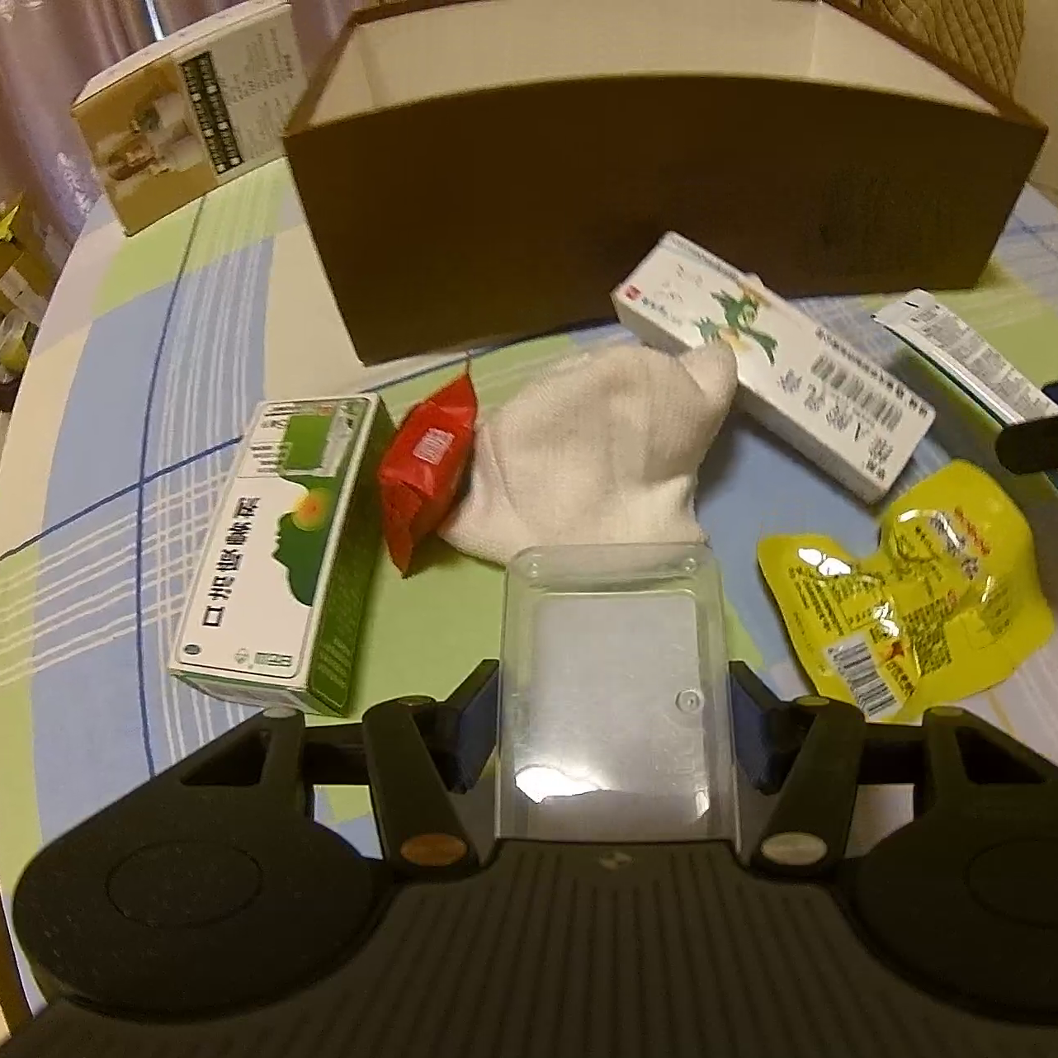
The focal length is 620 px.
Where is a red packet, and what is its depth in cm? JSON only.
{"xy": [426, 463], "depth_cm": 18.6}
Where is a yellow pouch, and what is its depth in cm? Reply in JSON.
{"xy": [913, 587], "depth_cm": 18.9}
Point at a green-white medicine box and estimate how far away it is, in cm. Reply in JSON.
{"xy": [277, 554], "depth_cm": 17.7}
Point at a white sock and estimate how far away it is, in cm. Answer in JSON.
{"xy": [607, 455], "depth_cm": 18.9}
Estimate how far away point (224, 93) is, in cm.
30.1
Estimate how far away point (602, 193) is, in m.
0.21
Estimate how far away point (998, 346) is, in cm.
27.6
